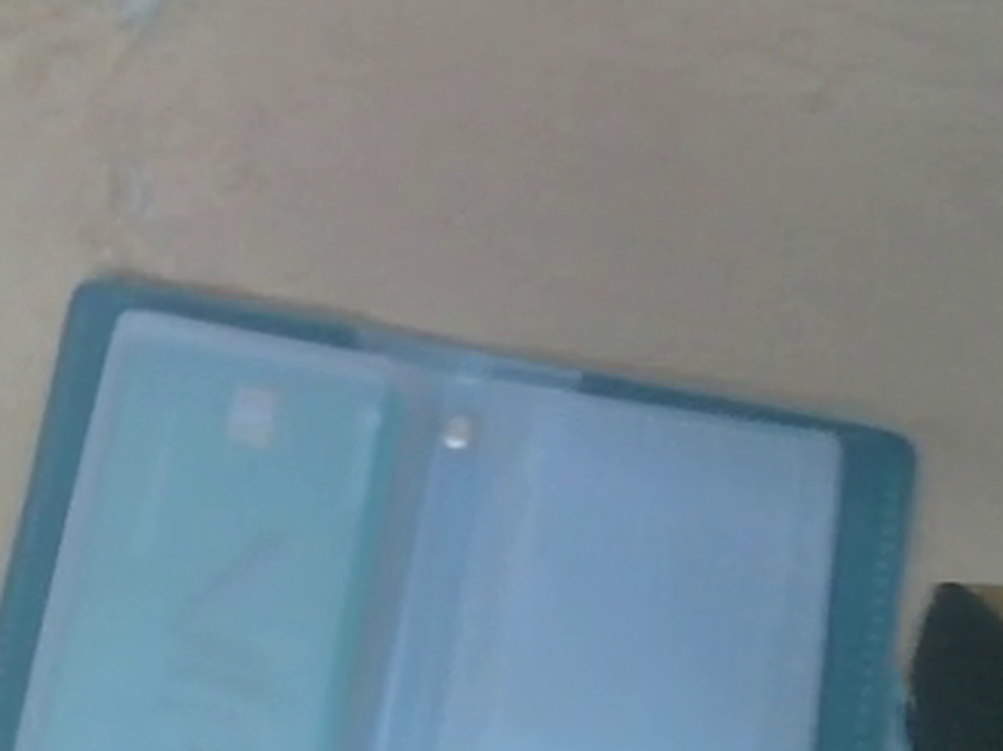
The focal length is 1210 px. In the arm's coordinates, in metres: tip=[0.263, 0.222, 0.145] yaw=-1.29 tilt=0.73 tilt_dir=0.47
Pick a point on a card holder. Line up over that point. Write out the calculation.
Card holder: pixel (633, 678)
Going straight down, the gripper lands at: (511, 572)
Error right in the image ≈ 0.020 m
Error up in the image ≈ -0.017 m
Image right, in the arm's axes = (cos(yaw), sin(yaw)) = (cos(-1.29), sin(-1.29)) = (0.277, -0.961)
Image up, in the arm's axes = (-sin(yaw), cos(yaw)) = (0.961, 0.277)
Move = error right × image right + error up × image up = 0.020 × (0.277, -0.961) + (-0.017) × (0.961, 0.277) = (-0.011, -0.024) m
Goal = tip + move = (0.263, 0.222) + (-0.011, -0.024) = (0.252, 0.198) m
Distance to move = √((-0.011)² + (-0.024)²) = 0.026 m
Lined up before the move (within 0.02 m)? 0.026 ≥ 0.02, so no
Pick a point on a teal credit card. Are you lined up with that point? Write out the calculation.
Teal credit card: pixel (210, 617)
Going straight down, the gripper lands at: (511, 572)
Error right in the image ≈ -0.056 m
Error up in the image ≈ -0.009 m
Image right, in the arm's axes = (cos(yaw), sin(yaw)) = (cos(-1.29), sin(-1.29)) = (0.277, -0.961)
Image up, in the arm's axes = (-sin(yaw), cos(yaw)) = (0.961, 0.277)
Move = error right × image right + error up × image up = -0.056 × (0.277, -0.961) + (-0.009) × (0.961, 0.277) = (-0.024, 0.051) m
Goal = tip + move = (0.263, 0.222) + (-0.024, 0.051) = (0.239, 0.273) m
Distance to move = √((-0.024)² + 0.051²) = 0.056 m
Lined up (within 0.02 m)? 0.056 ≥ 0.02, so no
